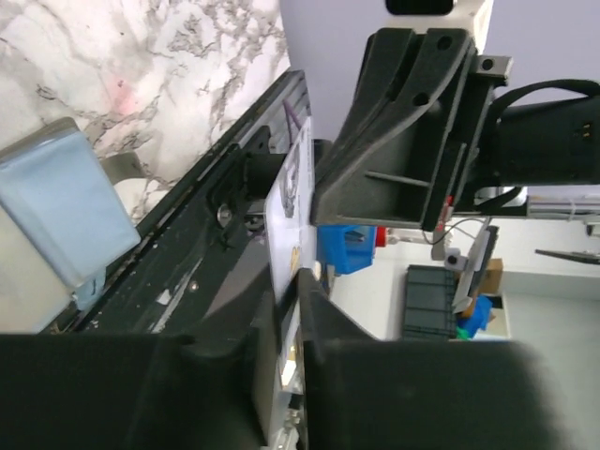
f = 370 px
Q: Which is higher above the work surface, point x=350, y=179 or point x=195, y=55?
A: point x=350, y=179
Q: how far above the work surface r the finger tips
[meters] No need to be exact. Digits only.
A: 0.19
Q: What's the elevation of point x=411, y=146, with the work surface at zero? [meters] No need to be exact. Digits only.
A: 0.24
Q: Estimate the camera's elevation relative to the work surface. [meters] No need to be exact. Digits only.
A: 0.25
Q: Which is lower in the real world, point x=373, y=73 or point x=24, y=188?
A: point x=24, y=188
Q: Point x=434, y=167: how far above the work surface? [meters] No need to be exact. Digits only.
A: 0.25
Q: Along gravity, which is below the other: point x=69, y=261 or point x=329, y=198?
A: point x=69, y=261
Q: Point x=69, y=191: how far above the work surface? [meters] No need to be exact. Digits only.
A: 0.02
